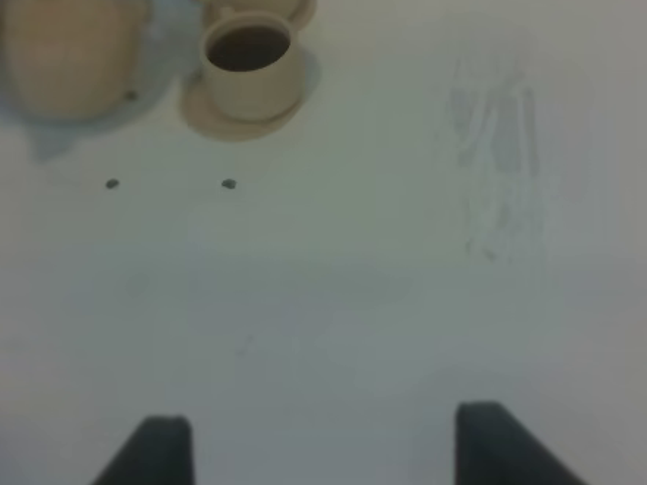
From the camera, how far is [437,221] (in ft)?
1.433

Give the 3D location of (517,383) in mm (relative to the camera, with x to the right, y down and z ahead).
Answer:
(80, 58, 378)

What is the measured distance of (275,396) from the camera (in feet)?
1.256

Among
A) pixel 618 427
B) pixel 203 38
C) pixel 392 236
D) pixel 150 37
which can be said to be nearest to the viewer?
pixel 618 427

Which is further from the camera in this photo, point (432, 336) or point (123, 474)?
point (432, 336)

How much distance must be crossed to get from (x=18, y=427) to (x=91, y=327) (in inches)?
2.18

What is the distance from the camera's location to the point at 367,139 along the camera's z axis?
478 millimetres

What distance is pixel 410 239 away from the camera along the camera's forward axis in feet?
1.416

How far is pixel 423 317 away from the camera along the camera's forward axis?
0.402 meters

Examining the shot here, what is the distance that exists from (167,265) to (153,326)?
0.035 metres

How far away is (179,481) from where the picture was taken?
0.346ft

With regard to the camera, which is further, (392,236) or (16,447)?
(392,236)

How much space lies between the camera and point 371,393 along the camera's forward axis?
380mm

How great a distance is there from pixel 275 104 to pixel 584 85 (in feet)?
0.548

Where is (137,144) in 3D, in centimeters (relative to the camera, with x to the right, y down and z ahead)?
(-10.4, -5.5, 49.4)

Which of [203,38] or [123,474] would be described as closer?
[123,474]

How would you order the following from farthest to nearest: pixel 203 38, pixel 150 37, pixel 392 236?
pixel 150 37
pixel 203 38
pixel 392 236

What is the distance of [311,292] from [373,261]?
3.3cm

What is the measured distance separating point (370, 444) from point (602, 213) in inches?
6.39

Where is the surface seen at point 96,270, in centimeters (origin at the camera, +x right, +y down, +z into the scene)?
(-11.2, 1.4, 43.8)

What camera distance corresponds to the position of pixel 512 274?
1.356 feet

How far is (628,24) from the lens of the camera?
519 mm

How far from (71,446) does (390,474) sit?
0.441 feet
